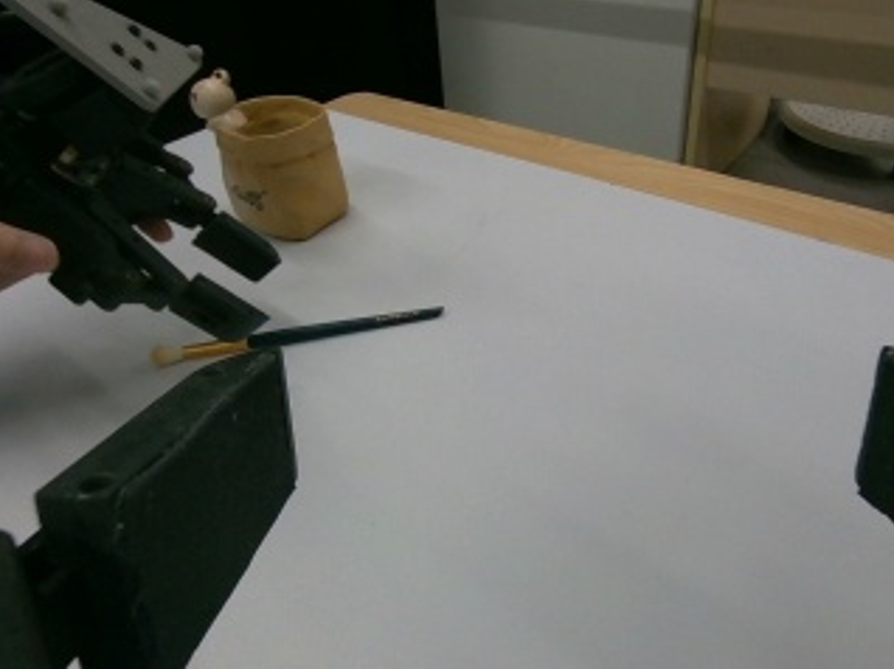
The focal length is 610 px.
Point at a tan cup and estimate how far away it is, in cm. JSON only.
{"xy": [282, 170], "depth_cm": 39.1}
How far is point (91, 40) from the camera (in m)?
0.232
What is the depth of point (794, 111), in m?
1.750
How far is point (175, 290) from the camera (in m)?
0.276
